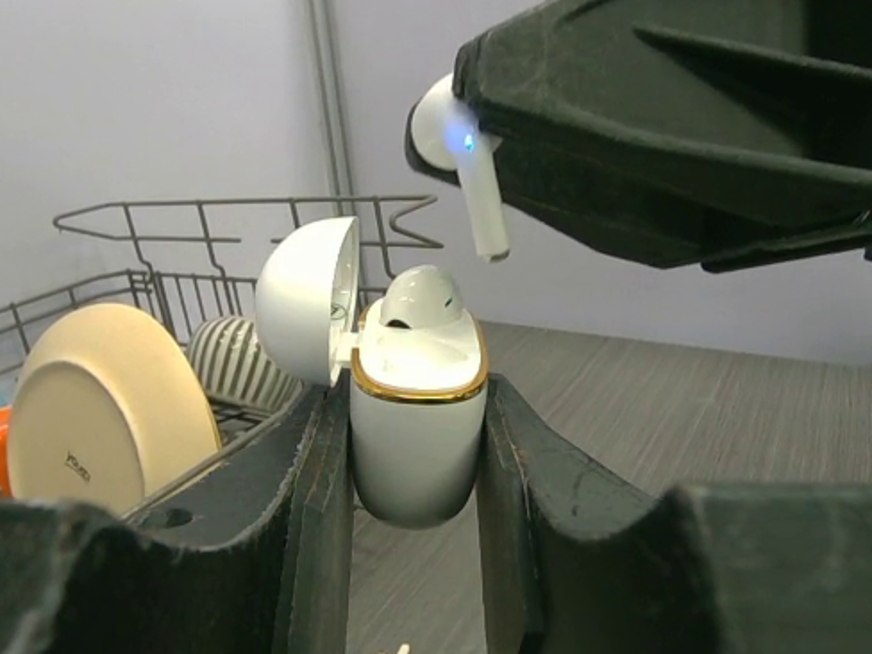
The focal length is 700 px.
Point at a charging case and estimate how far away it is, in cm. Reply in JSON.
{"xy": [417, 377], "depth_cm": 11.1}
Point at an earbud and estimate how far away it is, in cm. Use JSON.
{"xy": [449, 140], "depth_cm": 11.5}
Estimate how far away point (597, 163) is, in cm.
11.8
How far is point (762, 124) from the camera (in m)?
0.128
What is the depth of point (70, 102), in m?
0.725
